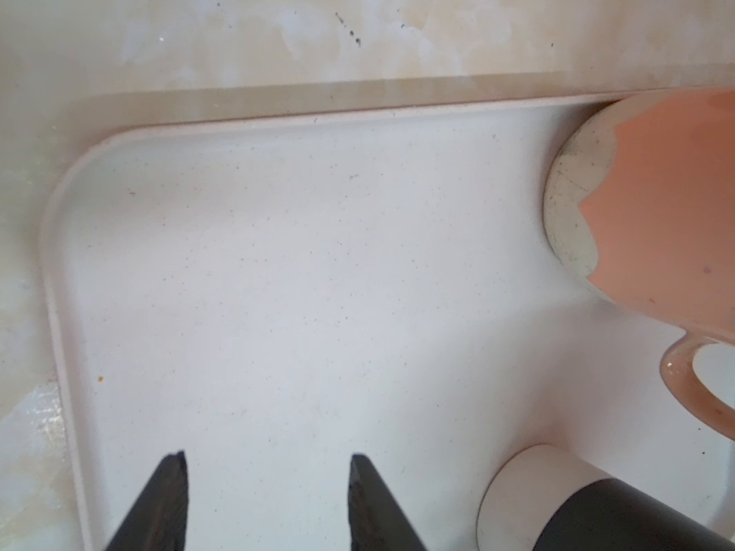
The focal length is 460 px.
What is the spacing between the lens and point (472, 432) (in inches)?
9.63

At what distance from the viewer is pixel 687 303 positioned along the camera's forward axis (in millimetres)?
185

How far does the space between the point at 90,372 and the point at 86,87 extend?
0.088 metres

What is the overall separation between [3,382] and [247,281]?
0.086 meters

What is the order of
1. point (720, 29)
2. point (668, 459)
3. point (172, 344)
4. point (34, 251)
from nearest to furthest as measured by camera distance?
point (34, 251), point (172, 344), point (720, 29), point (668, 459)

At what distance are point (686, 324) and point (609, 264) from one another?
29 mm

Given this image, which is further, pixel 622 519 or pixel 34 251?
pixel 622 519

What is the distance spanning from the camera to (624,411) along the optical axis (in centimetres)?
30.1

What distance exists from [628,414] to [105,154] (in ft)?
0.982

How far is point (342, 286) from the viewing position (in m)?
0.188

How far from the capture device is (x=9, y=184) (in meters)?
0.120

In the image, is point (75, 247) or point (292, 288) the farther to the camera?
point (292, 288)

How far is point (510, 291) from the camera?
0.772 feet

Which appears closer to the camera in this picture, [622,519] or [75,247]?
[75,247]

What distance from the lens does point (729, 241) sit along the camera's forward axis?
0.164 m

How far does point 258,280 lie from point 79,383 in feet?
0.226

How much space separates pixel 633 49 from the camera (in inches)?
9.54

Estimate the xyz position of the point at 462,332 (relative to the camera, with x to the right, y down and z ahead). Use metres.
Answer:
(0.040, 0.022, 0.226)

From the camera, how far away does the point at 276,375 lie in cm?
18.2

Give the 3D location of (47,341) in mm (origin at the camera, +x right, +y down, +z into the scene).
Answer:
(-105, 21, 137)

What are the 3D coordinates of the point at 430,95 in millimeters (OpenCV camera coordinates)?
(24, -69, 190)

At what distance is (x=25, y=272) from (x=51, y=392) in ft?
0.131

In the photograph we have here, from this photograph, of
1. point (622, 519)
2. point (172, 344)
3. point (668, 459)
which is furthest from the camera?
point (668, 459)
